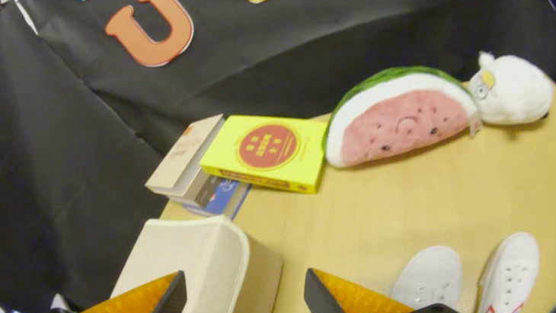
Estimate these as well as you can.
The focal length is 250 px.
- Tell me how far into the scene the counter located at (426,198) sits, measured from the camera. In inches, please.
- 12.8 inches.
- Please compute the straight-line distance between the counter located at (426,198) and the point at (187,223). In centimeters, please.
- 35.4 centimeters.
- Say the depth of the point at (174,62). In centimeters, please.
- 65.1 centimeters.
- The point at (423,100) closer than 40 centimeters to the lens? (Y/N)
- Y.
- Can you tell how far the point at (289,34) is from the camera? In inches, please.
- 20.8 inches.
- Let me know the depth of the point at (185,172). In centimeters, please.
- 53.3 centimeters.
